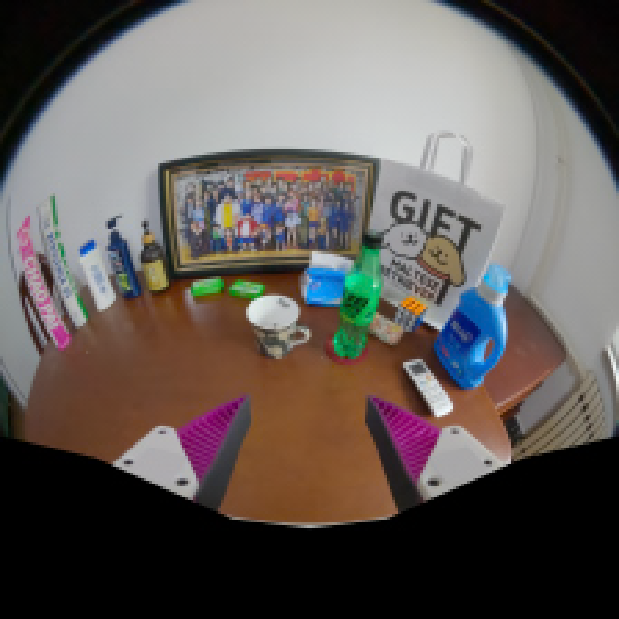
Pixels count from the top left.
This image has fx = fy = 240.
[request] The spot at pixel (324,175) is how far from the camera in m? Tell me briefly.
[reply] The spot at pixel (324,175) sits about 0.595 m away.
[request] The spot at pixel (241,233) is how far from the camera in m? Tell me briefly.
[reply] The spot at pixel (241,233) sits about 0.631 m away.
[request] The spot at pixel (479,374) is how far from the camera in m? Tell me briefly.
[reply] The spot at pixel (479,374) sits about 0.378 m away.
